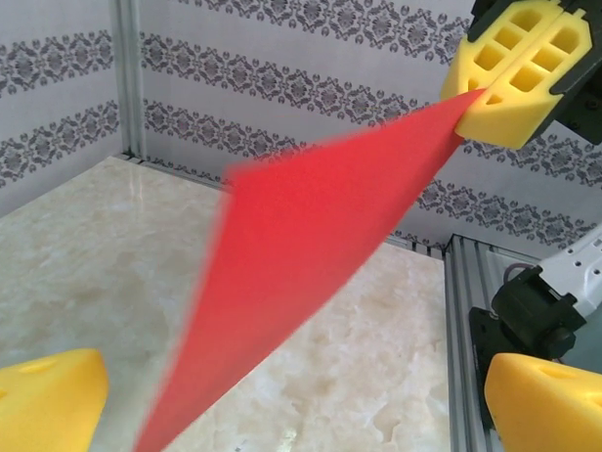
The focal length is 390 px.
What's the camera's distance to point (427,35)?
Options: 13.2 cm | 37.2 cm | 22.2 cm | 62.4 cm
62.4 cm
How far is point (415,340) from me, looking through this camera?
Options: 54.2 cm | 103.8 cm
54.2 cm
how far behind point (71,376), depth-wise, is point (452,247)?
Options: 68.7 cm | 7.3 cm | 32.5 cm | 15.4 cm
68.7 cm
Pick the farther one: point (127,246) or point (451,384).
Options: point (127,246) | point (451,384)
point (127,246)
camera to point (328,36) distance pls
Options: 243.0 cm | 126.8 cm | 66.2 cm | 34.5 cm
66.2 cm
distance point (451,384) and point (427,35)
Options: 26.6 cm | 104.2 cm | 13.5 cm | 52.7 cm
52.7 cm
